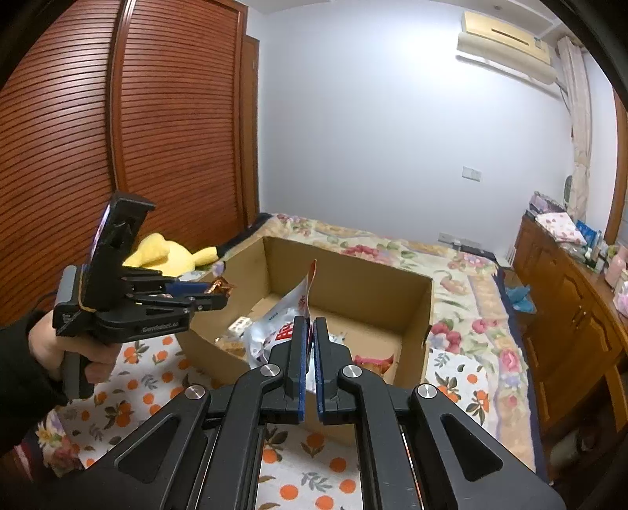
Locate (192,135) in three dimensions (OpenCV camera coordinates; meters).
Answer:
(-0.509, -0.554, 0.882)

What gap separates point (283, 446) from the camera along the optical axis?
22.8 centimetres

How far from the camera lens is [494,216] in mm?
1584

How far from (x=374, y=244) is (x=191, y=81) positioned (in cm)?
124.6

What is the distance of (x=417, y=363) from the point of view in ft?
0.74

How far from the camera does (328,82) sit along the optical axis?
1.62 meters

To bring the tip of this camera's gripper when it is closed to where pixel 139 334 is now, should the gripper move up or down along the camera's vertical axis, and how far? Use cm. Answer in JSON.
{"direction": "down", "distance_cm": 2.0}

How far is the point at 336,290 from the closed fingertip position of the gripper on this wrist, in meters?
0.29

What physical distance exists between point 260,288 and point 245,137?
107.5 cm

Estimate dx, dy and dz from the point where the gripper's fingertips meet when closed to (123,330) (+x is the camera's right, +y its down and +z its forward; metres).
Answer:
(-0.134, 0.015, 0.003)

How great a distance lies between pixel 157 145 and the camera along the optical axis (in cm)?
73.8

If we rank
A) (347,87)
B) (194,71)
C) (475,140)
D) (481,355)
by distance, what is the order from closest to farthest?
(481,355) → (194,71) → (475,140) → (347,87)

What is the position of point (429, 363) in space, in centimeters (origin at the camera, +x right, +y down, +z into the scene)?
(20.0, 16.9, 33.2)

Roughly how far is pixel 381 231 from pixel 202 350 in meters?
2.05

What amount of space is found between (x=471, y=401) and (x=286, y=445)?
274mm

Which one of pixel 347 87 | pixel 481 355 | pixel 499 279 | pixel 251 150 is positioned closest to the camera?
pixel 481 355

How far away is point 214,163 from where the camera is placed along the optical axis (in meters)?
1.06

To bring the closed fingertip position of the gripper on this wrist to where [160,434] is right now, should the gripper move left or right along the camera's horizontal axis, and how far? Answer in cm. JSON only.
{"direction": "left", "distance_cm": 4.4}

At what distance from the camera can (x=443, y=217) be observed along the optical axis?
1805 mm

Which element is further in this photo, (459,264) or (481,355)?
(459,264)

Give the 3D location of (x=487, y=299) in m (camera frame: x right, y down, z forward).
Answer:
(0.818, 0.181, 0.867)

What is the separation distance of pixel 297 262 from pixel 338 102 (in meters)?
1.83

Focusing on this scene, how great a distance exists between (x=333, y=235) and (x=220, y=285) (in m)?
1.16

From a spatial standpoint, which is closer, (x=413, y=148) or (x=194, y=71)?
(x=194, y=71)

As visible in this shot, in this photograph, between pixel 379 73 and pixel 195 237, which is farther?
pixel 379 73

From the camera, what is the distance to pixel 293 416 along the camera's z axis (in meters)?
0.07

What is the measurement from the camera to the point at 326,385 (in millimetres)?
75
